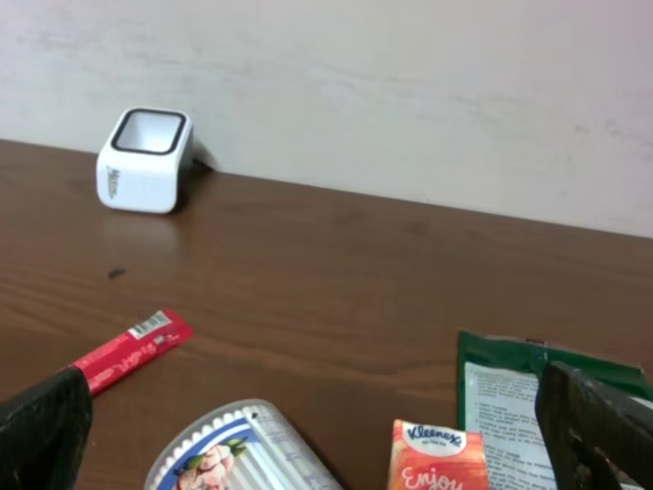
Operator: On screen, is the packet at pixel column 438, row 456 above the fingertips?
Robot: no
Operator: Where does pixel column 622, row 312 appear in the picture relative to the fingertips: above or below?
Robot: above
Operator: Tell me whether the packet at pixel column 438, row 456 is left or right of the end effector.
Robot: right
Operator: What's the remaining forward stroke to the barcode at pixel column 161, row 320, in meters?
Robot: 0.213
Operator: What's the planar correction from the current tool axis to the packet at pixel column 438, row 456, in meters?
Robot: right 0.071 and down 0.133
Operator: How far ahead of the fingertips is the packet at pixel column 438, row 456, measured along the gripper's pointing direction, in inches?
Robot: 3.8
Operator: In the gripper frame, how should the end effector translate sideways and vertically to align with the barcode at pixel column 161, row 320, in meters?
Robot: left 0.113 and down 0.125
